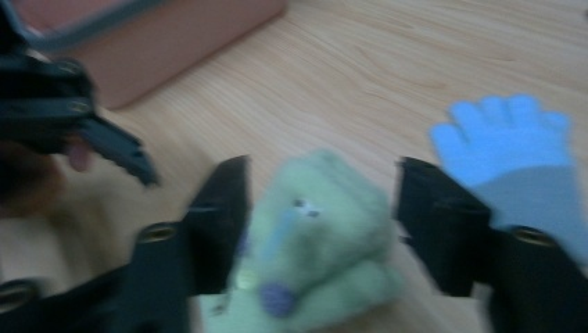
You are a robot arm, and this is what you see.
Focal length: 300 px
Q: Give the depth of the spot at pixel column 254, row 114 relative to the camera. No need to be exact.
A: Seen from the camera, the spot at pixel column 254, row 114 lies at a depth of 27 centimetres.
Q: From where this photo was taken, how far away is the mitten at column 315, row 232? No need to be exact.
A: The scene depth at the mitten at column 315, row 232 is 15 centimetres.
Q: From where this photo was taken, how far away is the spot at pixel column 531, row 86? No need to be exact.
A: The depth of the spot at pixel column 531, row 86 is 24 centimetres.
